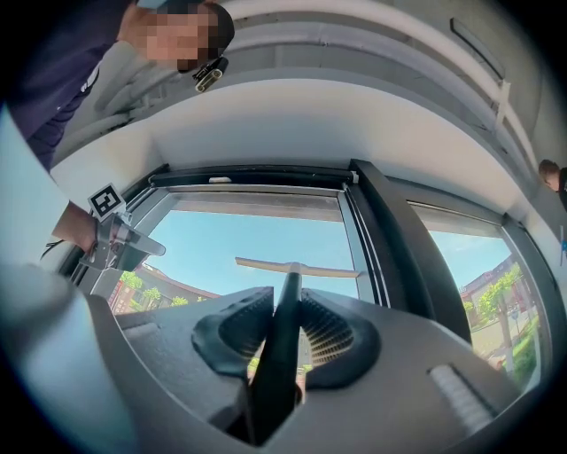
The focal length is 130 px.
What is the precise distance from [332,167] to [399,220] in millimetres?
314

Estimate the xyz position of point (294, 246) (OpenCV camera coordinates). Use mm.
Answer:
(18, 50, 328)

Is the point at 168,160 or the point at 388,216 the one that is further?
the point at 168,160

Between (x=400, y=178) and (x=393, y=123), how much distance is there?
0.692 feet

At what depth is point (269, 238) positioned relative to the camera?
0.361 metres

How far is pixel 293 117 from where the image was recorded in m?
0.348

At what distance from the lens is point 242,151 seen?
1.429 feet

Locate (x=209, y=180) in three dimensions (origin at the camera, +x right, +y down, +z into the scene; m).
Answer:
(-0.248, -0.147, 0.381)

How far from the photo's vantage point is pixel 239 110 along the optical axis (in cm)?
34.0

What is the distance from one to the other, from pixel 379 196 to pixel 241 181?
365mm

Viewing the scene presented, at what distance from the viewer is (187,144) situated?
420 millimetres

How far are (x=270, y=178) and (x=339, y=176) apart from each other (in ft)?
0.632

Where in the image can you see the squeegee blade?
(292, 268)

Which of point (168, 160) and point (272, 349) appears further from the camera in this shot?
point (168, 160)

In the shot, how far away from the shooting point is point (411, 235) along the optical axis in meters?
0.177

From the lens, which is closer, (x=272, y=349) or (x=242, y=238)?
(x=272, y=349)

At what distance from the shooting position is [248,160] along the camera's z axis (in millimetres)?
458

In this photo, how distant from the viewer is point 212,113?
1.129ft
